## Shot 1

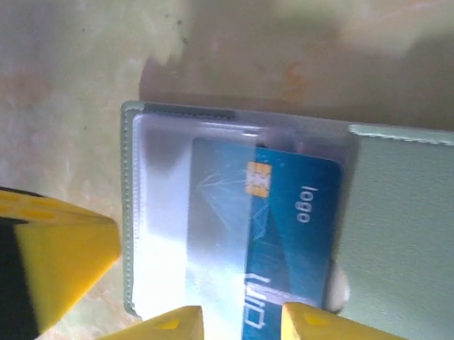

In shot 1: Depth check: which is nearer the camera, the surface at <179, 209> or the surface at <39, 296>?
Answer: the surface at <39, 296>
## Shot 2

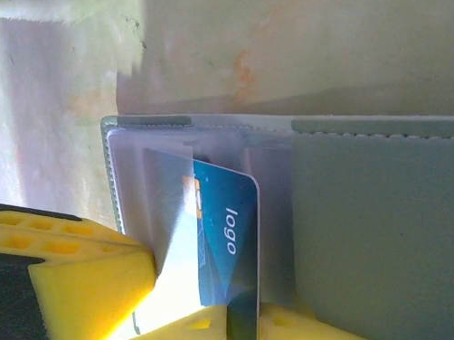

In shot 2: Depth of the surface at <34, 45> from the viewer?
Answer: 8.4 in
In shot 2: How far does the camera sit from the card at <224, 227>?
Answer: 3.4 in
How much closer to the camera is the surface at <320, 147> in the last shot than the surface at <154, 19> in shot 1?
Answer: 3.1 in
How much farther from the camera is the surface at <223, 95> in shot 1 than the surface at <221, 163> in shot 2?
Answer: 1.7 in
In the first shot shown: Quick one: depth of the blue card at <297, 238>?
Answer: 4.3 in
